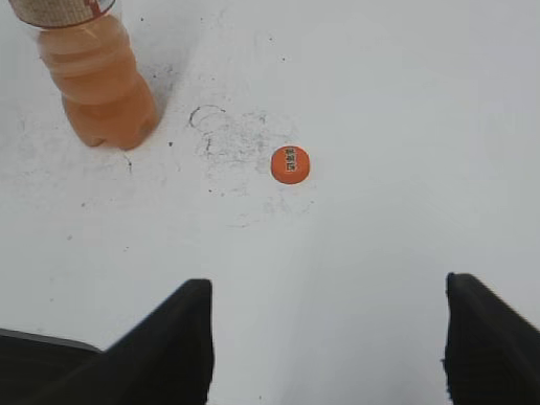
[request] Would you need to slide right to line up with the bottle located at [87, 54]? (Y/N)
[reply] N
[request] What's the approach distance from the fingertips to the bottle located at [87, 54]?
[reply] Looks like 9.1 in.
